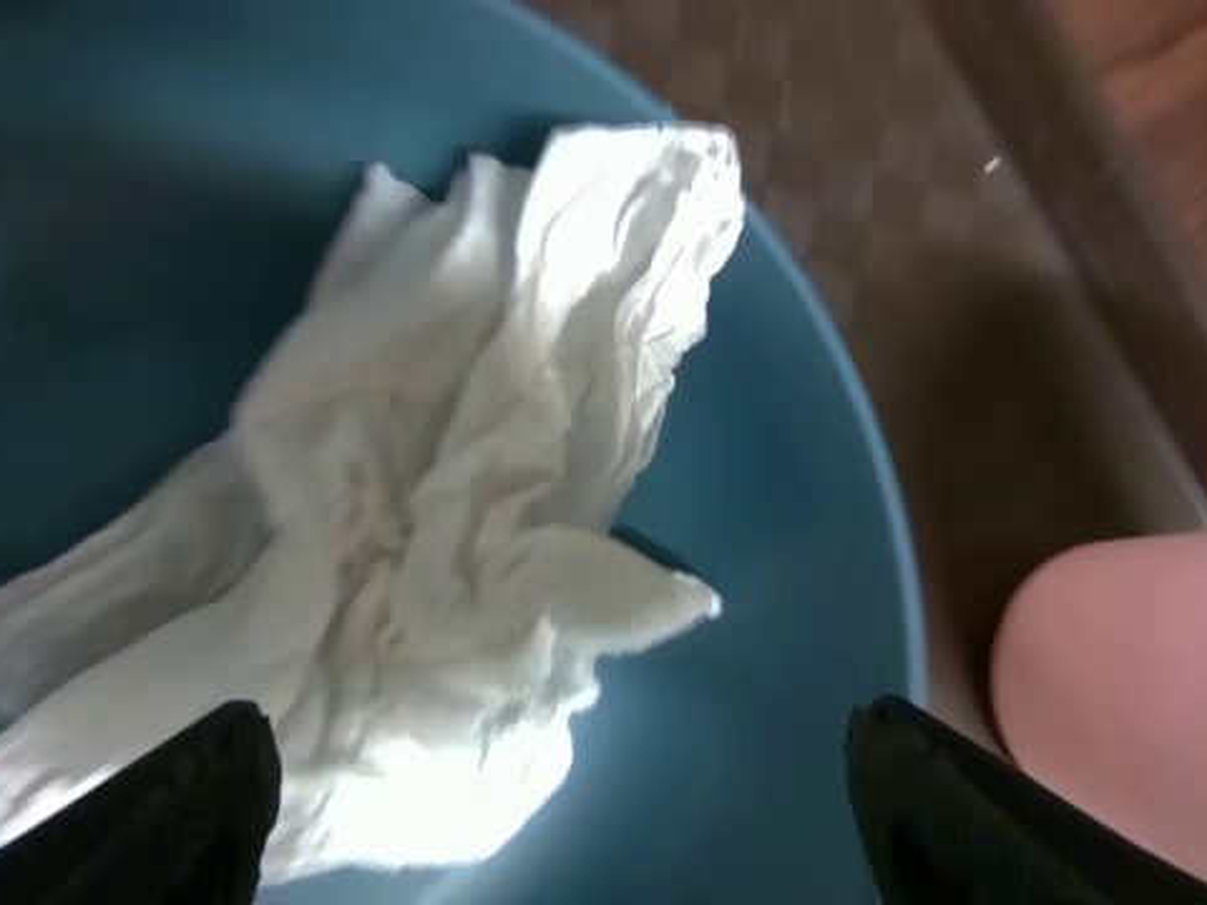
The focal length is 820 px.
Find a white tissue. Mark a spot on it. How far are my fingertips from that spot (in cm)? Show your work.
Where the fingertips would meet: pixel (548, 743), depth ≈ 9.5 cm
White tissue: pixel (363, 574), depth ≈ 12.3 cm
Forward = object depth - fingertip depth = 12.3 - 9.5 = 2.8 cm
Right of the fingertips ≈ -2.8 cm
Down from the fingertips ≈ -1.6 cm
Straight-line distance = √(forward² + right² + down²) = √(2.8² + (-2.8)² + (-1.6)²) = 4.3 cm
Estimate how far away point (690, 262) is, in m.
0.112
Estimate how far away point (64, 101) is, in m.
0.116
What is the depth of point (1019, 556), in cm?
17.7
